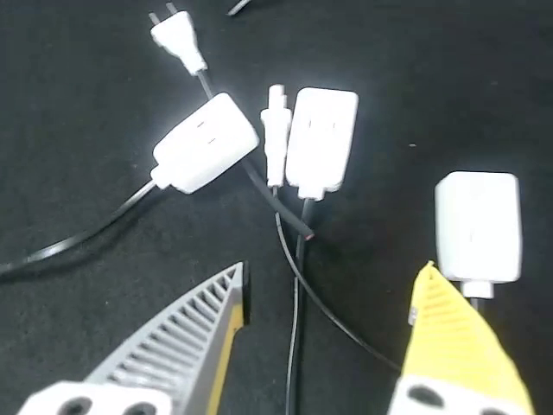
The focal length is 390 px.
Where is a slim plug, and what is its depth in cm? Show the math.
Location: (276, 130)
Edges: (276, 85), (276, 186)
Size in pixels = 186 - 85 = 101 px
Actual size ≈ 5.0 cm
Distance from the camera = focal length × actual size / size in pixels = 390 × 5.0 / 101 = 19.3 cm
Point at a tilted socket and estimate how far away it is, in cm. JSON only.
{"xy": [206, 143], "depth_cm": 19.3}
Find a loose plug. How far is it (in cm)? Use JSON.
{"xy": [176, 35], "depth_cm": 21.4}
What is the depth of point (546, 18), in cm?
20.8
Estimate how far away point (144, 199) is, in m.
0.208
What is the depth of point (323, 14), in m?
0.222
